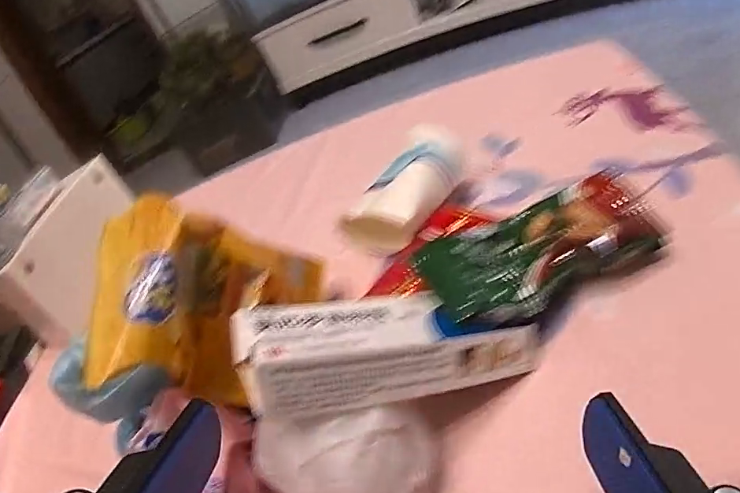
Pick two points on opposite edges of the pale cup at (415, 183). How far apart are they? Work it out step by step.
Physical span: about 9.7 cm
Opposite edges: (362, 247), (454, 137)
Apparent span = sqrt((454 - 362)^2 + (247 - 137)^2) = 143 px
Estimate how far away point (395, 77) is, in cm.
171.1
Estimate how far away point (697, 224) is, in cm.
24.2
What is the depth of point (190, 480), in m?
0.090
